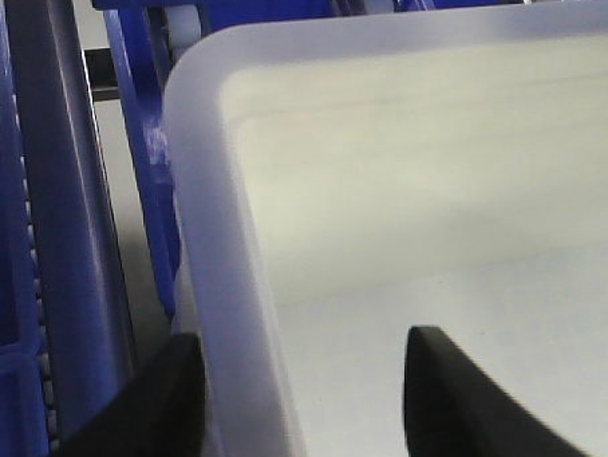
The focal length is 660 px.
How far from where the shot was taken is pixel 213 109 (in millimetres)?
175

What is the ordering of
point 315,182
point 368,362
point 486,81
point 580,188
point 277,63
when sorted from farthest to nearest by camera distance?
1. point 368,362
2. point 580,188
3. point 315,182
4. point 486,81
5. point 277,63

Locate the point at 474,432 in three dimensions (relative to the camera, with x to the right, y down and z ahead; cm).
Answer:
(2.2, 2.6, 8.5)

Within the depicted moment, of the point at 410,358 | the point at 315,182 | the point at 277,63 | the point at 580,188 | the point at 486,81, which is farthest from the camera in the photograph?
the point at 580,188

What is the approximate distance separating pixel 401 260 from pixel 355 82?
0.574 ft

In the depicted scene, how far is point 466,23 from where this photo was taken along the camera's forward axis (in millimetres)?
197

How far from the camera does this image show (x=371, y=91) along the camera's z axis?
20.0 centimetres

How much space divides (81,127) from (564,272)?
30.0 cm

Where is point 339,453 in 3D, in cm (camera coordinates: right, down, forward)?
(1.8, 11.5, 34.4)

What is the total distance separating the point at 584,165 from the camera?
295 mm

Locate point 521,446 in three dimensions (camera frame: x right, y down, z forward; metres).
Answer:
(0.026, 0.027, 0.082)

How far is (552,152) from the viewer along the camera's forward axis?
0.274 m

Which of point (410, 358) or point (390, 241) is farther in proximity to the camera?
point (390, 241)

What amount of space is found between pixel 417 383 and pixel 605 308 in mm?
342

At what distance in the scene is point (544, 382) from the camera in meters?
0.382

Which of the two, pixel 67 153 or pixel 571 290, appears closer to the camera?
pixel 67 153

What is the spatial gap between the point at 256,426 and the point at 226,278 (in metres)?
0.034

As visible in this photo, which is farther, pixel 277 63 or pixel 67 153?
pixel 67 153

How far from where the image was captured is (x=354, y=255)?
1.062 ft

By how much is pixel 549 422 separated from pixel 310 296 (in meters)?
0.150

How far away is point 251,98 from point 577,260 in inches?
11.93

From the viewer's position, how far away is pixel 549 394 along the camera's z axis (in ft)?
1.245

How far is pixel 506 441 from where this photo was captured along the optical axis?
83 mm
